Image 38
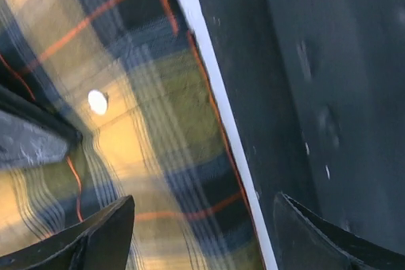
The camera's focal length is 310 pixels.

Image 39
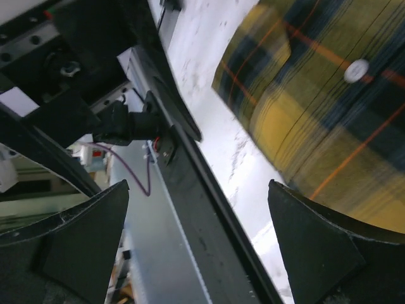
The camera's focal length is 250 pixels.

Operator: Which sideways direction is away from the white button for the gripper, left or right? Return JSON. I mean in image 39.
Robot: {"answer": "left"}
